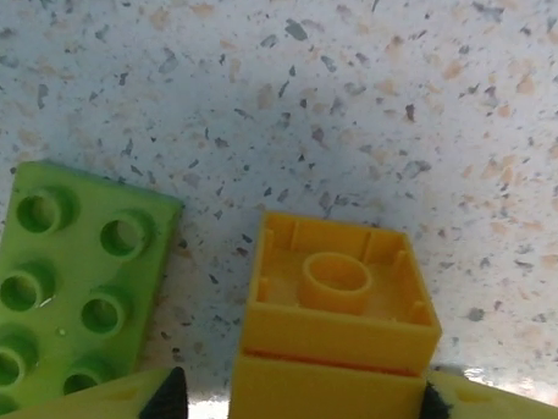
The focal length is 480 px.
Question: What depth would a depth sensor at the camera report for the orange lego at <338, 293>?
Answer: It's about 0.076 m away.

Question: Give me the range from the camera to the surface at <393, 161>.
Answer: It's roughly 0.102 m from the lens.

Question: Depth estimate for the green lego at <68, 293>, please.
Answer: 0.096 m from the camera.

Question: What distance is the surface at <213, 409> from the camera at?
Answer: Its depth is about 0.109 m.

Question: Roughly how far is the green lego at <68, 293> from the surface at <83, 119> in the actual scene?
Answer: I'd say 0.036 m.

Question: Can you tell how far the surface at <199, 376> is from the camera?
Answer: Around 0.108 m.

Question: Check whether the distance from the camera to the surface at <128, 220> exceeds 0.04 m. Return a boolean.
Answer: true

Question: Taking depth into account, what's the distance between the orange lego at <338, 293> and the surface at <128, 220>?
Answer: Straight line: 0.042 m.

